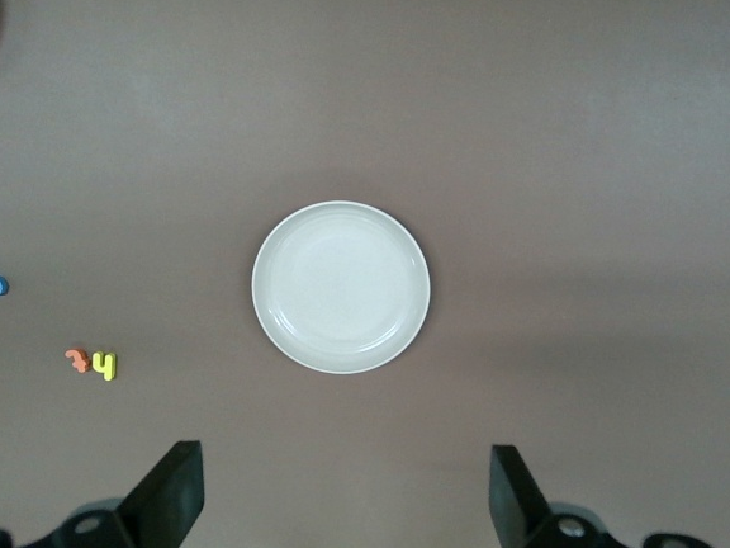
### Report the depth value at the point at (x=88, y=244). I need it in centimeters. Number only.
57.8

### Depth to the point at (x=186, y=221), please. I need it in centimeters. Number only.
56.7

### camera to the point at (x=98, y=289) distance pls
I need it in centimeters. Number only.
58.9

